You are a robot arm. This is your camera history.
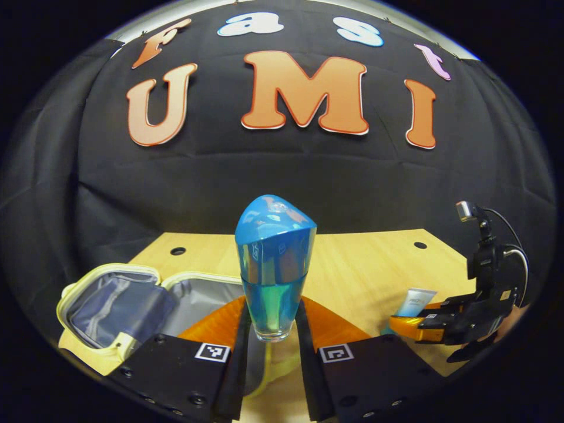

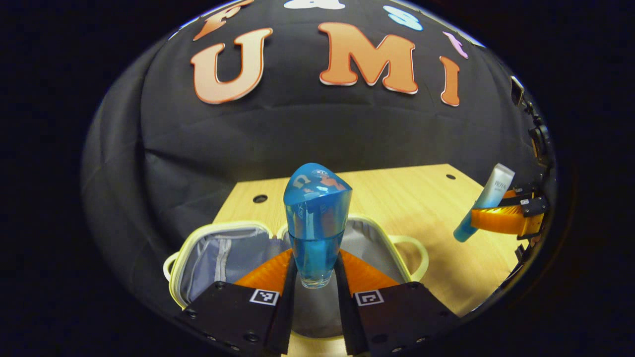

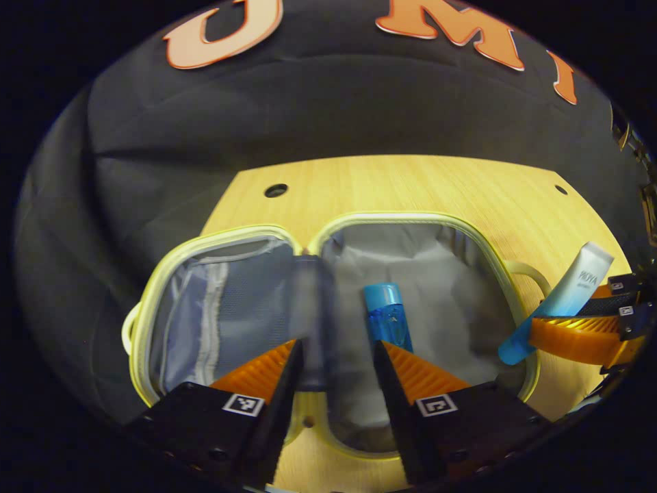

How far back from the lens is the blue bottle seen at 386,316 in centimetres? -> 23.6 cm.
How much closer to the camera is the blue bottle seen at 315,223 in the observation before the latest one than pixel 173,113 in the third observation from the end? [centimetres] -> 37.0 cm.
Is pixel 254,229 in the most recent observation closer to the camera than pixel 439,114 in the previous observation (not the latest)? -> Yes.
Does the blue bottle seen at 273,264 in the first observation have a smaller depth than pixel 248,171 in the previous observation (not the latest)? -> Yes.
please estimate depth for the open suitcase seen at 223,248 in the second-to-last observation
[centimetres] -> 30.2 cm.
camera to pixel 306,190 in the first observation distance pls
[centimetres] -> 61.0 cm.
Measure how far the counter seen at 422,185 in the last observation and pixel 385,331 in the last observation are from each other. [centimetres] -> 39.8 cm.
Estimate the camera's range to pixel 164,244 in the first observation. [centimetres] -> 61.5 cm.
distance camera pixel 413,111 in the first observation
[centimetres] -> 45.2 cm.
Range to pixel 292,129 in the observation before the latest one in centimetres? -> 53.1 cm.
